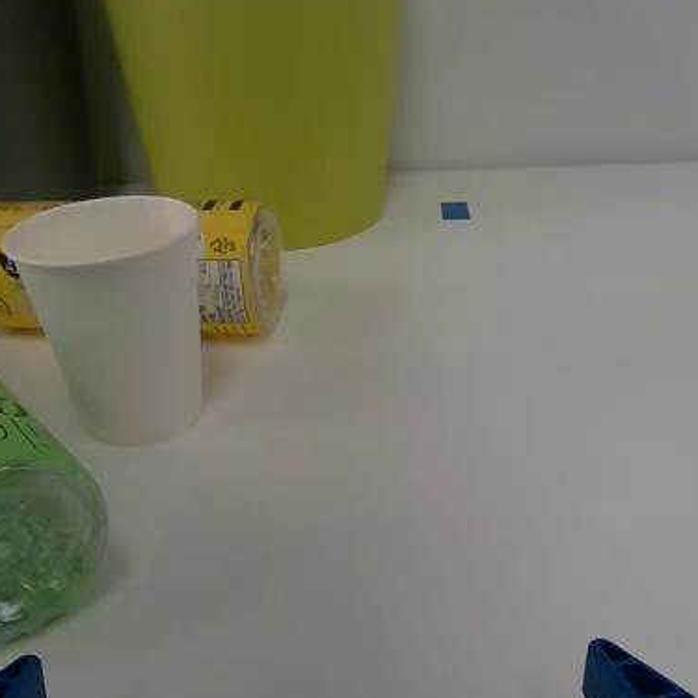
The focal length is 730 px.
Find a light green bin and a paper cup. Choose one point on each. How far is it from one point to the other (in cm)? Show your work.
Light green bin: pixel (246, 28), depth ≈ 38.5 cm
Paper cup: pixel (114, 315), depth ≈ 25.4 cm
Offset in the image plane ≈ 18.1 cm
Depth offset = 38.5 − 25.4 = 13.1 cm
Straight-line distance = √(offset in the image plane² + depth offset²) = √(18.1² + 13.1²) = 22.3 cm
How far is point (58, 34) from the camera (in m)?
0.453
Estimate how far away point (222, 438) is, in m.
0.300
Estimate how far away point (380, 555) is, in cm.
24.0
